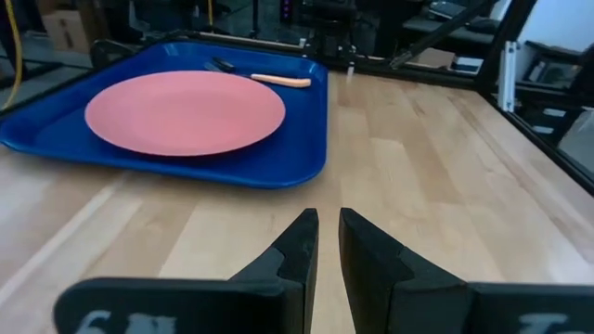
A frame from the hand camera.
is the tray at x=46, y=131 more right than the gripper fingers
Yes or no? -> No
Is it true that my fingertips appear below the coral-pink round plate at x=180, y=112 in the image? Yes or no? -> Yes
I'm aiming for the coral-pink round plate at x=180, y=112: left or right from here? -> left
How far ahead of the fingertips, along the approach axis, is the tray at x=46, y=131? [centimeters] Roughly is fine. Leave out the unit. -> 26
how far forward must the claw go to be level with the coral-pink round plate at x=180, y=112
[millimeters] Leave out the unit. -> 340
